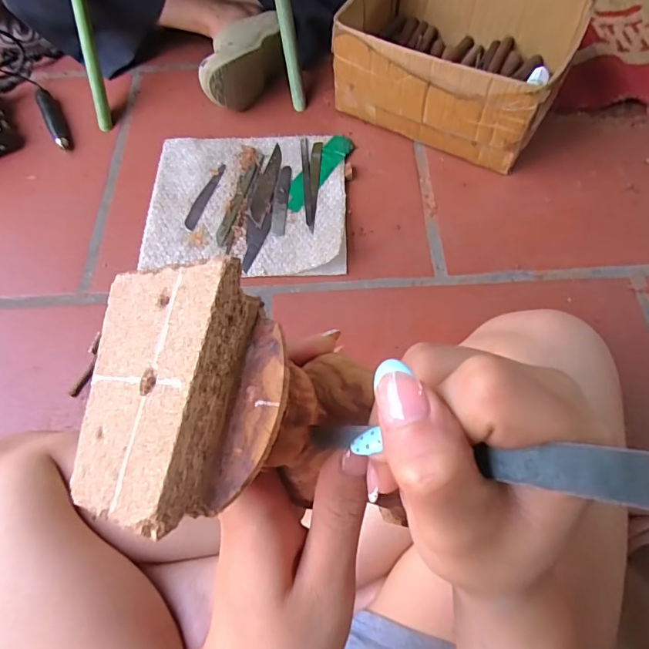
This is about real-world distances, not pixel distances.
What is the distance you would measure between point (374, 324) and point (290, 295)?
0.414 feet

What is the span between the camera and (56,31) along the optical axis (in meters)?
0.87

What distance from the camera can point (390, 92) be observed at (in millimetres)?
701

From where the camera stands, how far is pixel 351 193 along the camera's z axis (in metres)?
0.72

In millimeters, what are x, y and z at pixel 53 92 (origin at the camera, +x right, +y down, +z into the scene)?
(-531, -454, 888)

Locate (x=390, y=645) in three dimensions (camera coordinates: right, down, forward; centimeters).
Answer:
(5.0, 24.1, 34.1)

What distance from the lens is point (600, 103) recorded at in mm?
769

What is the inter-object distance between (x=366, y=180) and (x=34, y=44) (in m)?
0.81

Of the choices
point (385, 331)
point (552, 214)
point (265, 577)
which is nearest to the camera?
point (265, 577)

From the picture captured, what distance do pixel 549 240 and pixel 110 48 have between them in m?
0.87

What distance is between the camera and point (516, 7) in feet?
2.45

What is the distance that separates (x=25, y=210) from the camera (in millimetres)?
763

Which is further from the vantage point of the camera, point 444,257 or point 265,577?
point 444,257

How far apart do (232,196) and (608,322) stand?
0.58 m

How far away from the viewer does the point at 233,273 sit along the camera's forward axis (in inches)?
5.66

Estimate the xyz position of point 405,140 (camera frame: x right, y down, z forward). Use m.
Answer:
(0.138, -0.315, 0.777)

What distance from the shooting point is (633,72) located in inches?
31.51

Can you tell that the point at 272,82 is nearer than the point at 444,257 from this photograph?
No

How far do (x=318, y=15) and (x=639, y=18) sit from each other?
63.1 centimetres

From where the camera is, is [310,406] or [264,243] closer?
[310,406]

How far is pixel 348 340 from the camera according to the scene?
602 mm

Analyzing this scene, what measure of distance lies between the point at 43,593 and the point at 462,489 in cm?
38.4

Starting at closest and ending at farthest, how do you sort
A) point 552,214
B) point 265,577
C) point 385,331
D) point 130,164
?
point 265,577
point 385,331
point 552,214
point 130,164
